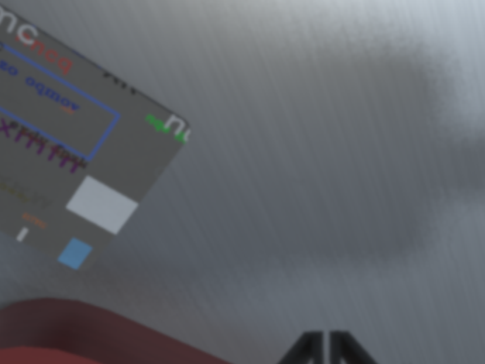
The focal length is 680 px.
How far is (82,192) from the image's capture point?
0.164 meters

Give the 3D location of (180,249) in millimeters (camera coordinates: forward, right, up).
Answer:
(172, -15, -17)

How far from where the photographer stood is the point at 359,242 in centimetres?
16.4

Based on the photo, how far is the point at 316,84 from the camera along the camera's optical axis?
14.2 centimetres

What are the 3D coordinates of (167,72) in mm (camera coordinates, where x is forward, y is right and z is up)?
(145, -15, 23)

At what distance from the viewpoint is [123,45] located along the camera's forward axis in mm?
143

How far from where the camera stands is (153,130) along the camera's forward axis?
0.152m

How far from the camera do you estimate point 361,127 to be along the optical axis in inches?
5.77

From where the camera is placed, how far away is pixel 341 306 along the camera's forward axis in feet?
0.582

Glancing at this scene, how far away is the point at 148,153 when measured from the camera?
156mm

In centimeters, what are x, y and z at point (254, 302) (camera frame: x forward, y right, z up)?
(18.0, 0.3, -3.2)

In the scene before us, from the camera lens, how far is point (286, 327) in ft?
0.603
